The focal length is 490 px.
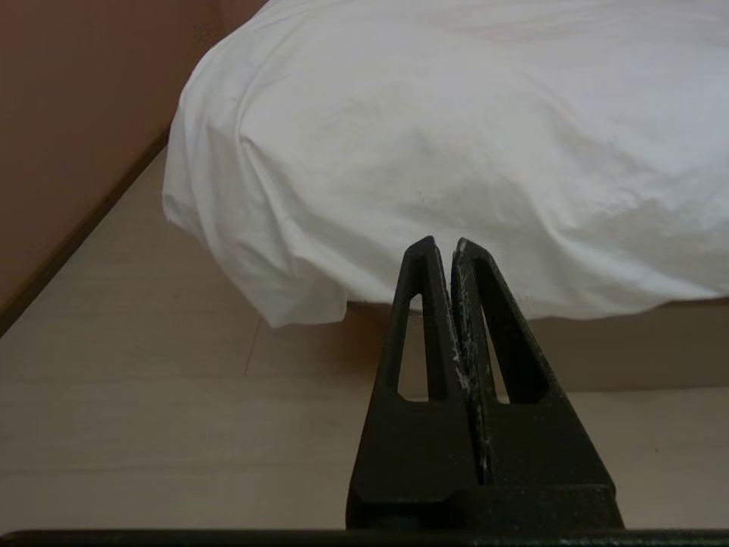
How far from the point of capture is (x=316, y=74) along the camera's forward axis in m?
0.554

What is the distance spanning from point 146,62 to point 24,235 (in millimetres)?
893

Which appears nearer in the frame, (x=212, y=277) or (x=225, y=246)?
(x=225, y=246)

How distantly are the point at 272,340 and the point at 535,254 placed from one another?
0.707 metres

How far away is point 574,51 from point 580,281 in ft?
0.923

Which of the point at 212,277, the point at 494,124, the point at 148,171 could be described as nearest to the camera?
the point at 494,124

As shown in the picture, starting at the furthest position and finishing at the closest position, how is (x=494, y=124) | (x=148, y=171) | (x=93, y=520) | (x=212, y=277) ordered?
1. (x=148, y=171)
2. (x=212, y=277)
3. (x=93, y=520)
4. (x=494, y=124)

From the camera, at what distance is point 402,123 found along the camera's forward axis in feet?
1.712

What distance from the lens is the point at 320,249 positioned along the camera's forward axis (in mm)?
544

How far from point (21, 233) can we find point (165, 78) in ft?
3.276

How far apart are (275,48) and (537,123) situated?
313 mm

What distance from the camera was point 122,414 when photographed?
97.8 centimetres

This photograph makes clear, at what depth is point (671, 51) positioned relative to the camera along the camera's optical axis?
0.568m

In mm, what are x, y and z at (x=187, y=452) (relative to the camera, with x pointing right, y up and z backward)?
(-310, -318, -899)

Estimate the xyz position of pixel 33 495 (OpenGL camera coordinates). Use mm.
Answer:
(-545, -369, -863)

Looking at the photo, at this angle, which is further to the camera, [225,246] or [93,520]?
[93,520]

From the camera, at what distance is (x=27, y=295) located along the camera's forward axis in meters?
1.250

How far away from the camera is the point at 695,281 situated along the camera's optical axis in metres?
0.560

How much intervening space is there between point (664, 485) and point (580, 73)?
674mm

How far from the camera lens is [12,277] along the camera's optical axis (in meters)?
1.222

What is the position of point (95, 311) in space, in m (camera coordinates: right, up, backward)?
(-0.629, -0.091, -1.216)

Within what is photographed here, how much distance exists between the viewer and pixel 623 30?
2.035 feet

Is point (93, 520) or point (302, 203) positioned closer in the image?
point (302, 203)
